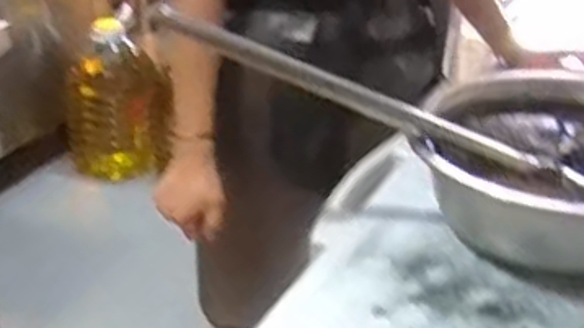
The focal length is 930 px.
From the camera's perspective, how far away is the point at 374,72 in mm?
1197

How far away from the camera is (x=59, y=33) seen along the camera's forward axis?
286.0cm

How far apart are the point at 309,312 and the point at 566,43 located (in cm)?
181.3

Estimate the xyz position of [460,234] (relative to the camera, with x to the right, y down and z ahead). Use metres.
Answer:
(0.163, 0.068, 0.898)

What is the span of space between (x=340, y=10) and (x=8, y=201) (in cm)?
185.2

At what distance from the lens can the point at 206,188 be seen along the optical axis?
112.1cm

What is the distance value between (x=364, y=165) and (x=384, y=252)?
197 millimetres

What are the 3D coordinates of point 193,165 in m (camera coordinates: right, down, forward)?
(-0.118, 0.002, 1.119)

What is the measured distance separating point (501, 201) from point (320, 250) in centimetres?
18.3

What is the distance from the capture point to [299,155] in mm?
1147

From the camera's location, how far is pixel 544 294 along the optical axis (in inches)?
32.86

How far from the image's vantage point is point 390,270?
87.2cm

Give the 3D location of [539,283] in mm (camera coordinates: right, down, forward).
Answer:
(226, 109, 848)

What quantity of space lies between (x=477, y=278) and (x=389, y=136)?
30.5 cm

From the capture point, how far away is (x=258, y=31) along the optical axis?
1.147m

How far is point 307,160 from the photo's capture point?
3.758 feet

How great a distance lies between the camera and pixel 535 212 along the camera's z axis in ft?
2.762

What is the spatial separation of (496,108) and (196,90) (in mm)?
354
